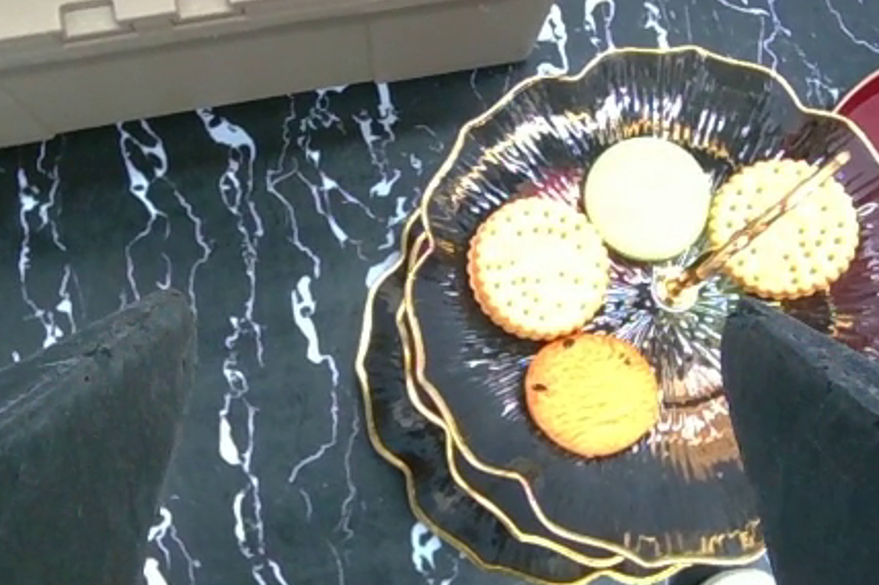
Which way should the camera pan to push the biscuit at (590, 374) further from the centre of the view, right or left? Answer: Left
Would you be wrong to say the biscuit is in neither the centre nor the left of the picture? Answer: No
